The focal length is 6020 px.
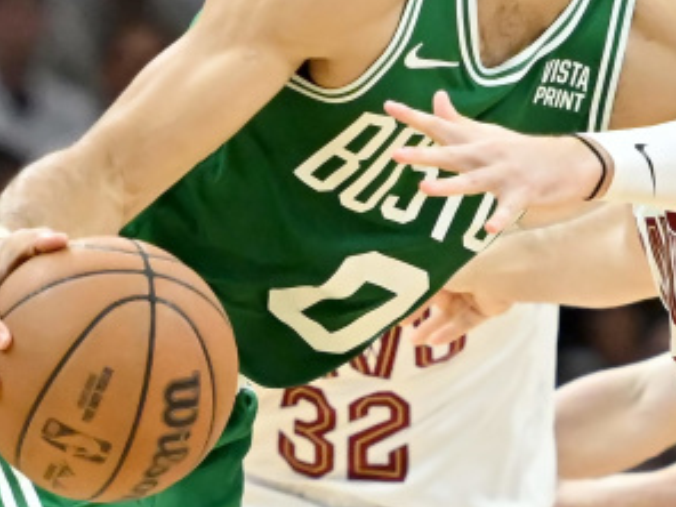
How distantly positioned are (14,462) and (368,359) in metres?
2.90

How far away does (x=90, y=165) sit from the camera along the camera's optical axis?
313 inches

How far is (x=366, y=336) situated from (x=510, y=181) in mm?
1407

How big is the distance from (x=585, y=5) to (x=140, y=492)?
1.11 metres

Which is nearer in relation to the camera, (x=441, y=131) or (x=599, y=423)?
(x=441, y=131)

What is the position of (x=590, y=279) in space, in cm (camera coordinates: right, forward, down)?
(42, 995, 4)

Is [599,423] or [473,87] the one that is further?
[599,423]

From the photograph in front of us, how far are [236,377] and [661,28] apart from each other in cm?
105

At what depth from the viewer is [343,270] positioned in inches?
349

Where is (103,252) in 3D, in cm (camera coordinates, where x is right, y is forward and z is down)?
(-30, 786, 0)

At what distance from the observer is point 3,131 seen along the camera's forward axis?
20.6 meters

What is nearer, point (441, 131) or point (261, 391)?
point (441, 131)

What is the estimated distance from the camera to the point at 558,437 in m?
11.3

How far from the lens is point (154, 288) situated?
7896 mm

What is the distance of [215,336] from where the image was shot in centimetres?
803

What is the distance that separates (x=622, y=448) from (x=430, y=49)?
2.73 meters

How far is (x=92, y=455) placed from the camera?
788cm

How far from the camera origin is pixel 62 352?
25.3 ft

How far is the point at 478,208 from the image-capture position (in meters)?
8.82

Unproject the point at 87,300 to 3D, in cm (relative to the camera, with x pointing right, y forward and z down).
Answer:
(-32, 774, 6)
